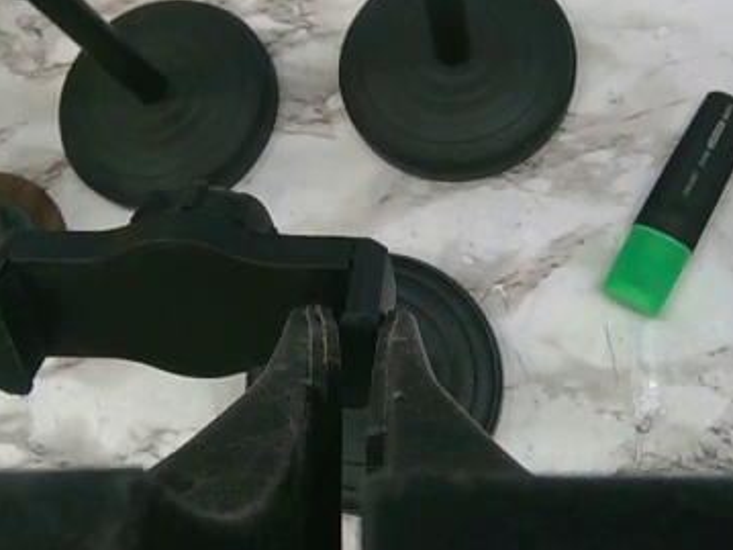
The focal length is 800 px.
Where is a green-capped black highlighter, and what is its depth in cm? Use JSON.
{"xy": [666, 232], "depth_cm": 33.7}
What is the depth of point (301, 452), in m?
0.085
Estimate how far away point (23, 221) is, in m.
0.392
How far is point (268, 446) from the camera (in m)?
0.085
